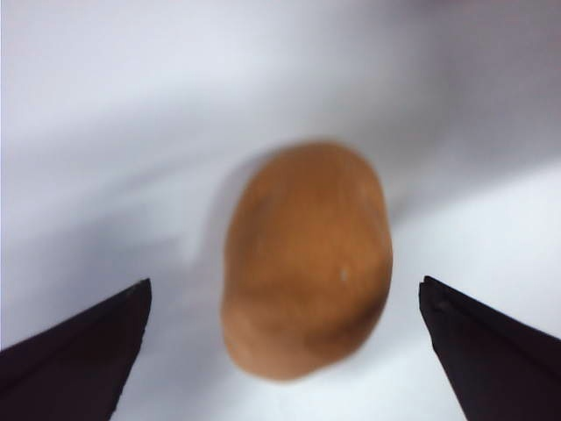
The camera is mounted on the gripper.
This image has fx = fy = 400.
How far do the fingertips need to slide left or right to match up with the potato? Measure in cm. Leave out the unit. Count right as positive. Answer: 0.7
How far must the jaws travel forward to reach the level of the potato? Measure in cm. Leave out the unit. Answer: 1.1
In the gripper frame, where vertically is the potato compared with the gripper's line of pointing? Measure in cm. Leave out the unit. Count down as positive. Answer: -0.6
